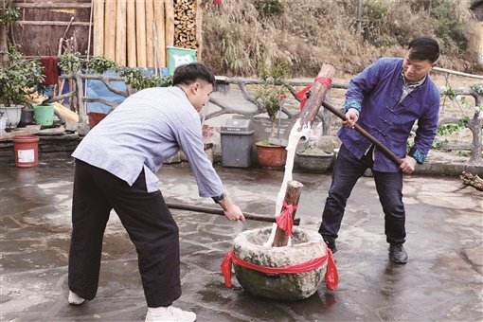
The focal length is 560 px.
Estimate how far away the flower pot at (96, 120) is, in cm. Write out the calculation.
Endpoints: (89, 128), (107, 113)
Real span: about 39.8 cm
Apparent span = sqrt((107 - 89)^2 + (128 - 113)^2) = 23 px
Distance from the camera = focal length * real span / apparent span = 560 * 39.8 / 23 = 969.0 cm
